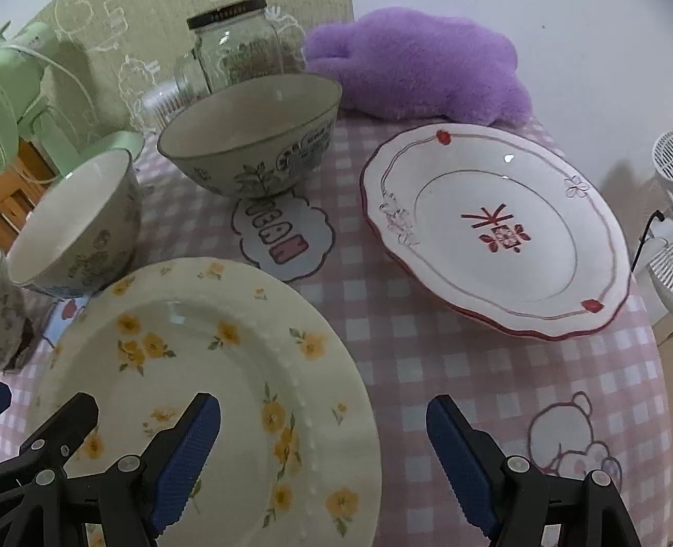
Query: In this picture, how far from the camera is the red-trimmed plate at (496, 235)?
Result: Roughly 7.3 inches.
Query: In this picture, how far from the camera is point (58, 300)?
Result: Roughly 8.0 inches.
Query: In this picture, how far from the camera is point (189, 508)?
Result: Roughly 4.3 inches.
